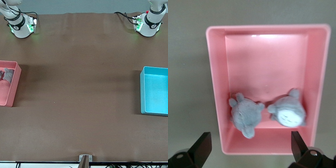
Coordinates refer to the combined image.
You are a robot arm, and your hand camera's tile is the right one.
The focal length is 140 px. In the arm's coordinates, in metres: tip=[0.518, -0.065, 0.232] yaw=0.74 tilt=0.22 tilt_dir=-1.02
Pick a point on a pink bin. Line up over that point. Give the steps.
Pink bin: pixel (266, 63)
Spot straight below the gripper: (258, 78)
Gap right in the image ~ 0.021 m
Gap up in the image ~ 0.044 m
Image right, in the arm's axes = (cos(yaw), sin(yaw)) = (cos(0.74), sin(0.74)) = (0.738, 0.674)
Image up, in the arm's axes = (-sin(yaw), cos(yaw)) = (-0.674, 0.738)
Move = gap right * image right + gap up * image up = 0.021 * (0.738, 0.674) + 0.044 * (-0.674, 0.738) = (-0.014, 0.047) m
New position = tip + move = (0.518, -0.065) + (-0.014, 0.047) = (0.504, -0.018) m
Length of the move = sqrt((-0.014)**2 + 0.047**2) = 0.049 m
Lined up to begin with (within 0.02 m)? 0.049 >= 0.02, so no
